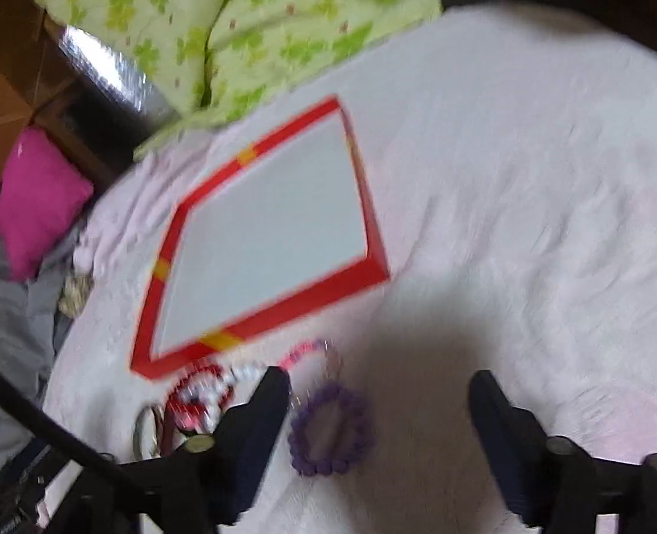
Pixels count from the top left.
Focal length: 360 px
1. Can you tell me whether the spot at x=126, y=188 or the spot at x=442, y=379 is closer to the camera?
the spot at x=442, y=379
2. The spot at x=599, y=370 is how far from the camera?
136 mm
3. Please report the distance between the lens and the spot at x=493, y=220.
221 mm
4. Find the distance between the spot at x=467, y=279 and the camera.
207 mm
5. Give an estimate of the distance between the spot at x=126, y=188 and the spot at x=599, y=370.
851 mm
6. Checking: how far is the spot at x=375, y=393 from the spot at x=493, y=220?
135 mm
